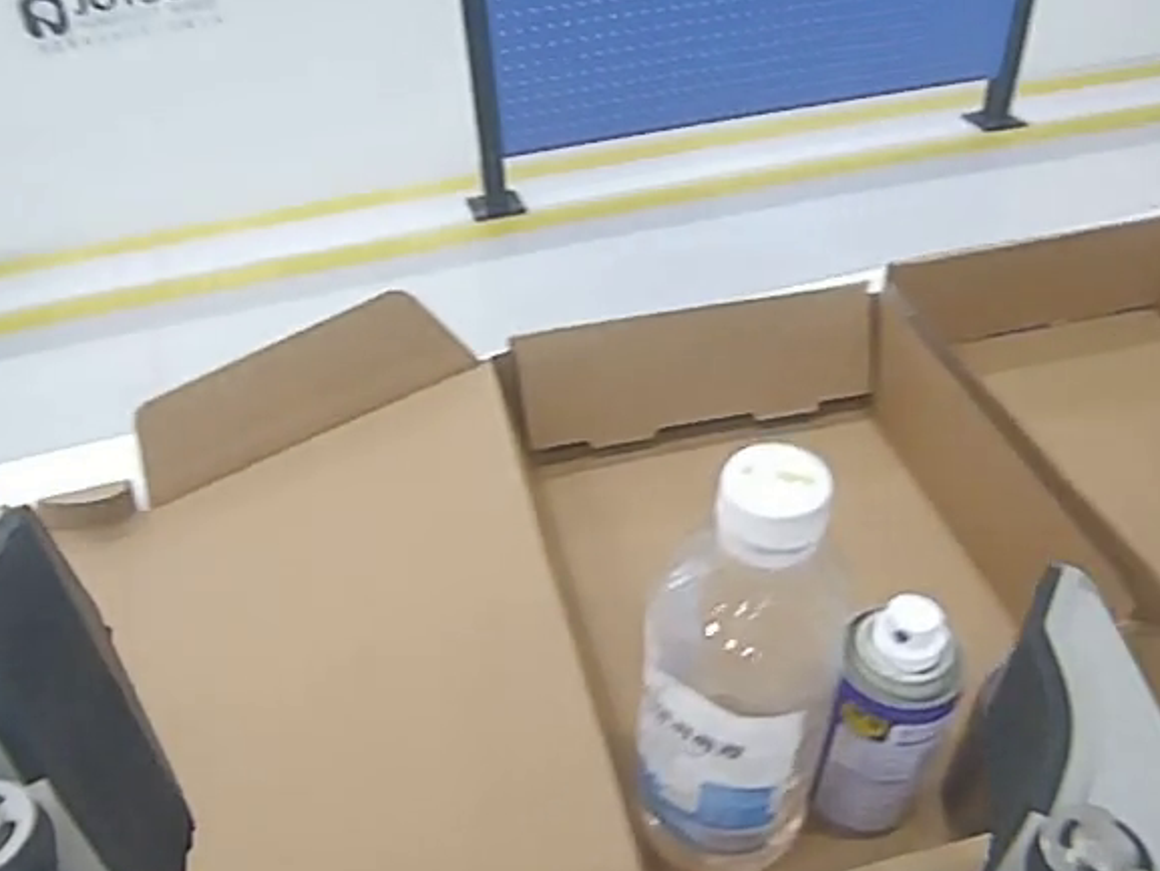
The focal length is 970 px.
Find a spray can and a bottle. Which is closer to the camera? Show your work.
Spray can: at (903, 658), depth: about 31.4 cm
Bottle: at (752, 608), depth: about 28.2 cm
Comparison: 28.2 < 31.4
Closer to the camera: bottle
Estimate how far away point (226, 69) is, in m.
2.164
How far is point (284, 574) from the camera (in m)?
0.451
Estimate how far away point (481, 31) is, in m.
2.241
